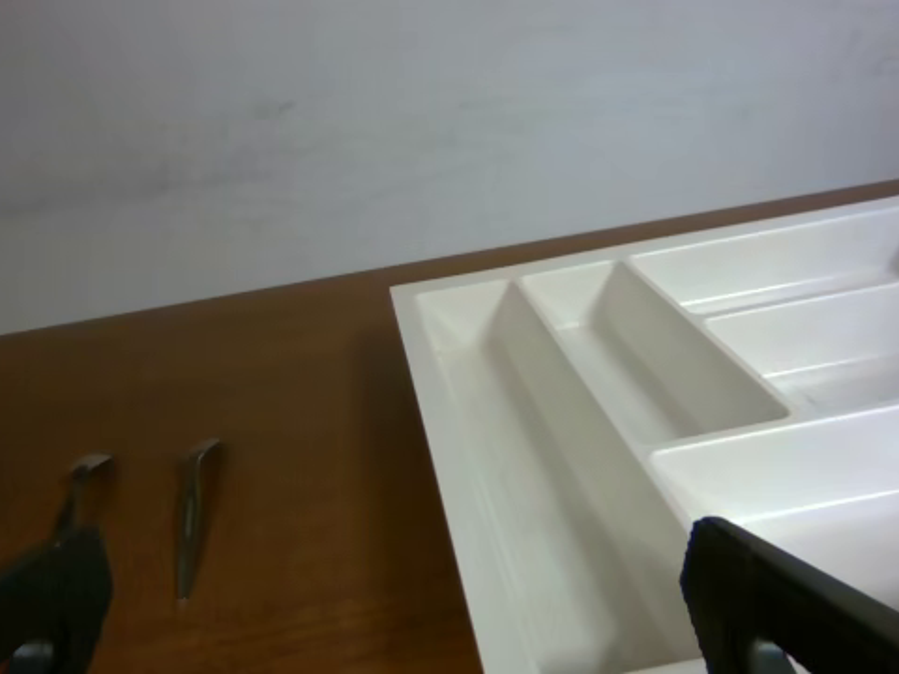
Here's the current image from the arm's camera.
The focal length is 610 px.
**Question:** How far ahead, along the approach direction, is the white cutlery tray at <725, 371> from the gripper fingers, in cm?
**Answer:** 21.7 cm

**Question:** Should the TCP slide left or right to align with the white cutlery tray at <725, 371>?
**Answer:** right

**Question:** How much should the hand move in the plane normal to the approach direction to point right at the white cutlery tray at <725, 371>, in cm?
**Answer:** 17.6 cm right / 8.8 cm down

